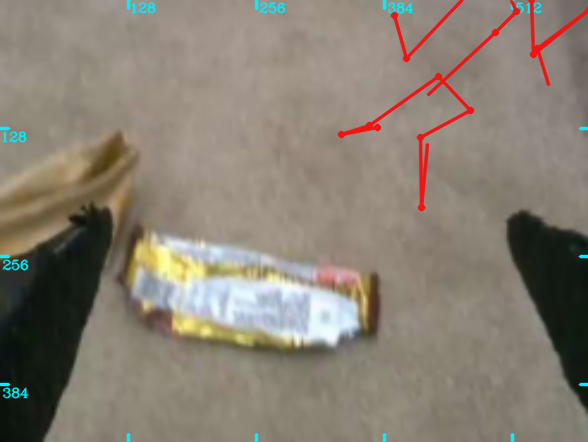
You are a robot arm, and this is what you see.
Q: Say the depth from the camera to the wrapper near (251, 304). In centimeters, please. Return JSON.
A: {"estimate_cm": 37.7}
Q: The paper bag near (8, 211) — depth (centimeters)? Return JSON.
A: {"estimate_cm": 38.4}
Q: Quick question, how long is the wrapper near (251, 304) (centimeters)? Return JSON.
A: {"estimate_cm": 20.3}
